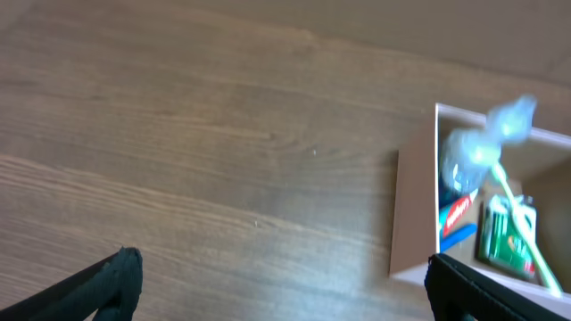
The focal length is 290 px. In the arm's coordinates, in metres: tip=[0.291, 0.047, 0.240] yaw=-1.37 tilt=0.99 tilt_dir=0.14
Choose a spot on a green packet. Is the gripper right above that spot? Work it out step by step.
Green packet: pixel (504, 251)
Going straight down, the gripper lands at: (261, 310)
Gap right in the image ≈ 0.283 m
Gap up in the image ≈ 0.064 m
Image right, in the arm's axes = (cos(yaw), sin(yaw)) = (cos(-1.37), sin(-1.37)) = (0.199, -0.980)
Image up, in the arm's axes = (-sin(yaw), cos(yaw)) = (0.980, 0.199)
Move = gap right · image right + gap up · image up = 0.283 · (0.199, -0.980) + 0.064 · (0.980, 0.199) = (0.119, -0.265) m
New position = tip + move = (0.291, 0.047) + (0.119, -0.265) = (0.410, -0.218) m
Distance to move = √(0.119² + (-0.265)²) = 0.290 m
Lined up (within 0.02 m)? 0.290 ≥ 0.02, so no
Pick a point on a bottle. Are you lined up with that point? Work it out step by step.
Bottle: pixel (470, 152)
Going straight down, the gripper lands at: (261, 310)
Gap right in the image ≈ 0.196 m
Gap up in the image ≈ 0.135 m
Image right, in the arm's axes = (cos(yaw), sin(yaw)) = (cos(-1.37), sin(-1.37)) = (0.199, -0.980)
Image up, in the arm's axes = (-sin(yaw), cos(yaw)) = (0.980, 0.199)
Move = gap right · image right + gap up · image up = 0.196 · (0.199, -0.980) + 0.135 · (0.980, 0.199) = (0.171, -0.165) m
New position = tip + move = (0.291, 0.047) + (0.171, -0.165) = (0.462, -0.118) m
Distance to move = √(0.171² + (-0.165)²) = 0.238 m
Lined up (within 0.02 m)? 0.238 ≥ 0.02, so no
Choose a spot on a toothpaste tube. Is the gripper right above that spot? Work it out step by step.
Toothpaste tube: pixel (451, 213)
Going straight down, the gripper lands at: (261, 310)
Gap right in the image ≈ 0.233 m
Gap up in the image ≈ 0.111 m
Image right, in the arm's axes = (cos(yaw), sin(yaw)) = (cos(-1.37), sin(-1.37)) = (0.199, -0.980)
Image up, in the arm's axes = (-sin(yaw), cos(yaw)) = (0.980, 0.199)
Move = gap right · image right + gap up · image up = 0.233 · (0.199, -0.980) + 0.111 · (0.980, 0.199) = (0.155, -0.206) m
New position = tip + move = (0.291, 0.047) + (0.155, -0.206) = (0.446, -0.159) m
Distance to move = √(0.155² + (-0.206)²) = 0.258 m
Lined up (within 0.02 m)? 0.258 ≥ 0.02, so no
